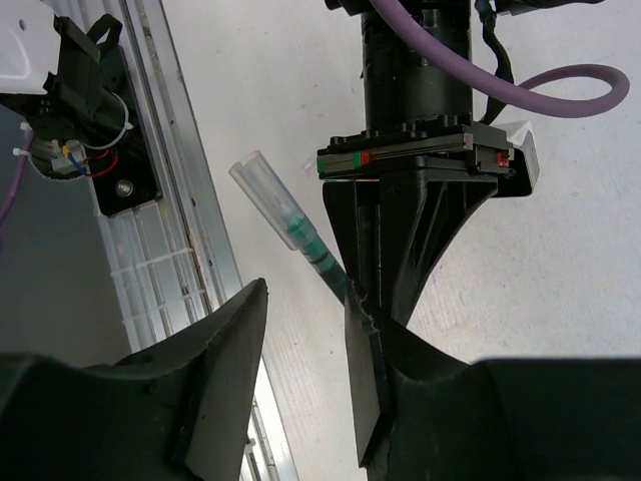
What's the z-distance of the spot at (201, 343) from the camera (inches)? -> approx. 3.5 in
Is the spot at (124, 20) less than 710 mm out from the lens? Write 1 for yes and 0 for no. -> 1
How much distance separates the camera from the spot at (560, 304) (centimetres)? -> approx. 38.0 cm
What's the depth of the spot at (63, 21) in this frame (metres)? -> approx. 0.303 m
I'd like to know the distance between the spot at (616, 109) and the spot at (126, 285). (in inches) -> approx. 21.3 in
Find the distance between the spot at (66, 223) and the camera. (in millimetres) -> approx. 438 mm
